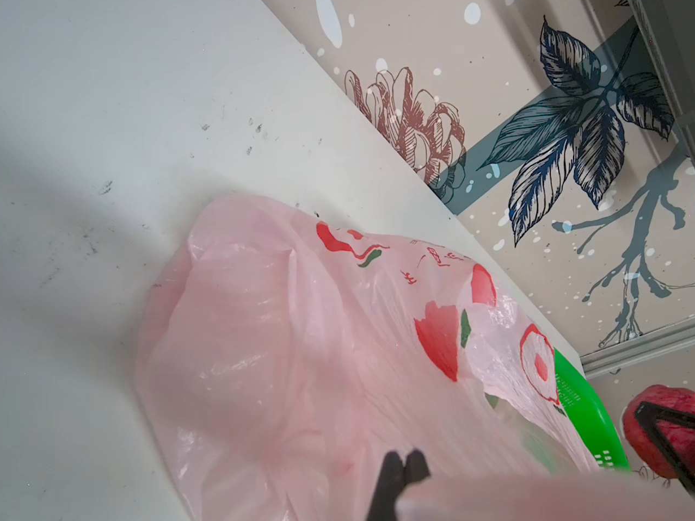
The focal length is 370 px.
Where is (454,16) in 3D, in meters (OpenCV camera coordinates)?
(0.151, -0.316, 0.490)

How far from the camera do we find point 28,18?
277 millimetres

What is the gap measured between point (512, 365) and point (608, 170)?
1.710ft

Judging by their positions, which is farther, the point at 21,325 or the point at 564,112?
the point at 564,112

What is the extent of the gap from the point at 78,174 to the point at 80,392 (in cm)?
12.5

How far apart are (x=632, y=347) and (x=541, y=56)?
70.7 cm

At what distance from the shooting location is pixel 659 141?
532 millimetres

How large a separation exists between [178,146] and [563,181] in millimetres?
599

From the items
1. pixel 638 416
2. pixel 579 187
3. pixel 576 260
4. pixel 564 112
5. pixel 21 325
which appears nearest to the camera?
pixel 21 325

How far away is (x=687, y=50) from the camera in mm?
319

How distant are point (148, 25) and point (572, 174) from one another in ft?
2.05

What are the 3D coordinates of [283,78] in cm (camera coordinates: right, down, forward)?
(-7.4, -20.8, 46.4)

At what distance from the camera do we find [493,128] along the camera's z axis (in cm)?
57.5

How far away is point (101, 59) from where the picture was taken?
0.986 ft

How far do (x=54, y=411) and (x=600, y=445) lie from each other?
58.0 centimetres

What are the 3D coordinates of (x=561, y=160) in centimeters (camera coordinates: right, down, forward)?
(37.1, -16.2, 58.6)

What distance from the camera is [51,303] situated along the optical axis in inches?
8.42

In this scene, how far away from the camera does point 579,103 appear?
525 mm

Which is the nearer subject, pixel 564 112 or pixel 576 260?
pixel 564 112

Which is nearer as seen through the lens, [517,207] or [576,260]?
[517,207]

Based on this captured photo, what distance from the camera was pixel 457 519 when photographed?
7.6cm

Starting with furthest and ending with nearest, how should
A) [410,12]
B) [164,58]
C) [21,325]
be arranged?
[410,12] > [164,58] > [21,325]

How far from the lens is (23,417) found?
18.8cm
